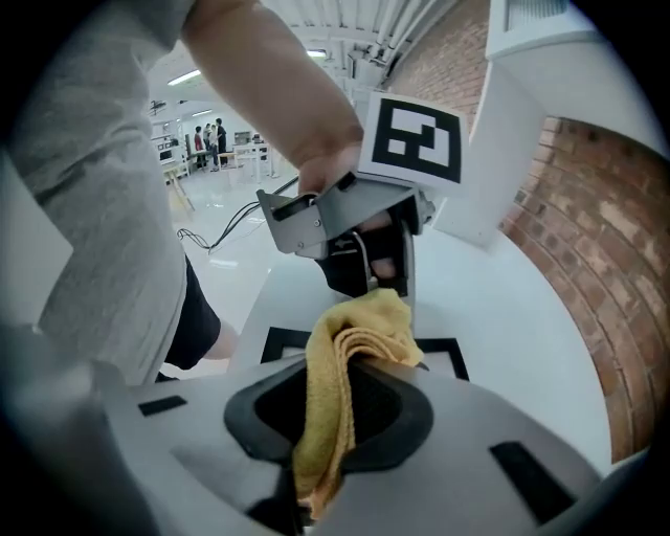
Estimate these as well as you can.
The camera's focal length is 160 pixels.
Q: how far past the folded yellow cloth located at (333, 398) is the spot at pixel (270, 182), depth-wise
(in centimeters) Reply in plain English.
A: The distance from the camera to the spot at pixel (270, 182) minus the distance to the folded yellow cloth located at (333, 398) comes out to 274.1 cm.
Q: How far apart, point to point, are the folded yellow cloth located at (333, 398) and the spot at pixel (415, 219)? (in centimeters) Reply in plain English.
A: The distance from the folded yellow cloth located at (333, 398) to the spot at pixel (415, 219) is 11.0 cm.
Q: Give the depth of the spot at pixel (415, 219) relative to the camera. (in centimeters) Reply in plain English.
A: Along the camera's viewing axis, the spot at pixel (415, 219) is 8.3 cm out.
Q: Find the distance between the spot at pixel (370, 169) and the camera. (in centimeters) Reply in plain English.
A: The depth of the spot at pixel (370, 169) is 7.5 cm.
